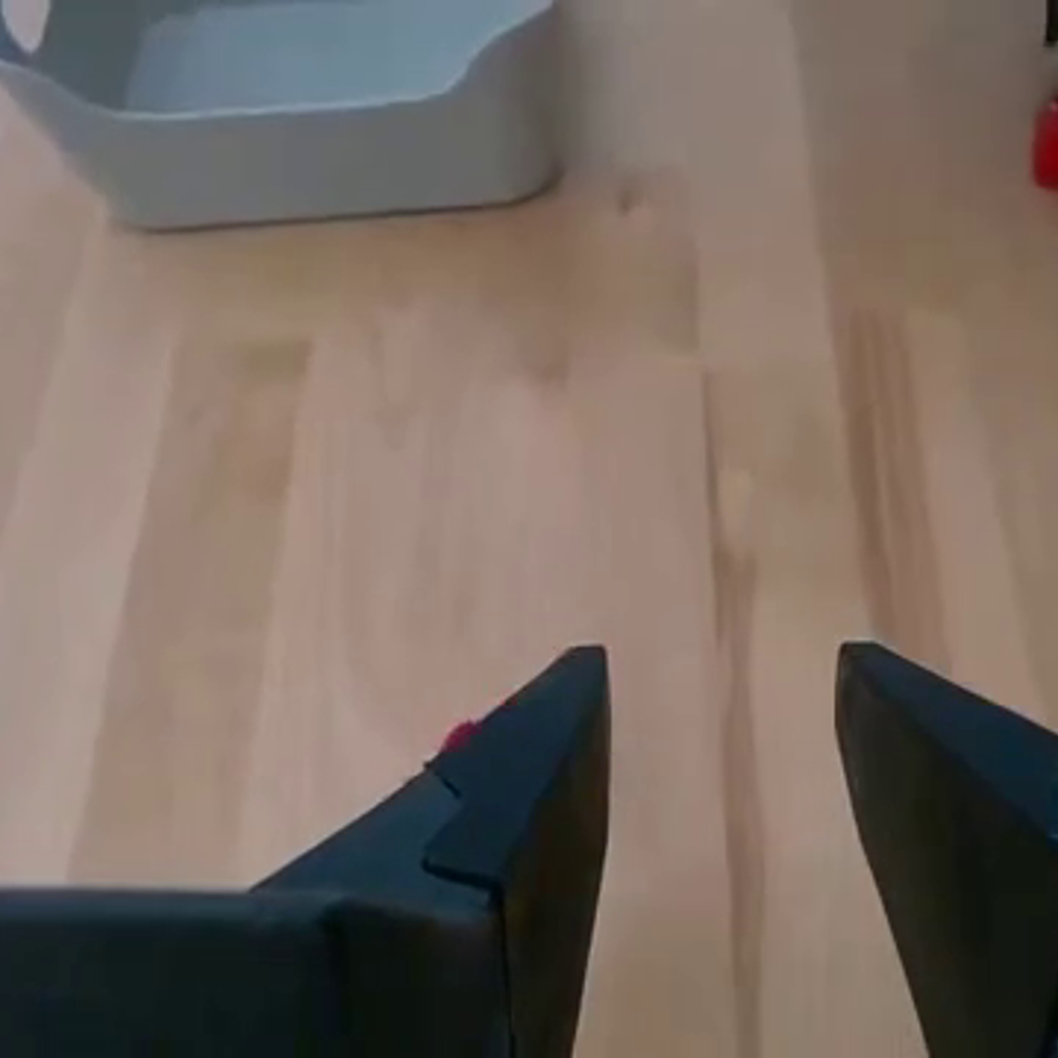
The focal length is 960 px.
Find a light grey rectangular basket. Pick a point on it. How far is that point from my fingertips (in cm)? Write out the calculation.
Where the fingertips would meet: at (718, 706), depth ≈ 11.0 cm
Light grey rectangular basket: at (242, 113), depth ≈ 31.1 cm
Forward = object depth - fingertip depth = 31.1 - 11.0 = 20.1 cm
Right of the fingertips ≈ -13.8 cm
Down from the fingertips ≈ -15.9 cm
Straight-line distance = √(forward² + right² + down²) = √(20.1² + (-13.8)² + (-15.9)²) = 29.1 cm
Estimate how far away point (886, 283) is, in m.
0.35
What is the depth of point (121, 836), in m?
0.27
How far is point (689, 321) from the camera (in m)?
0.34
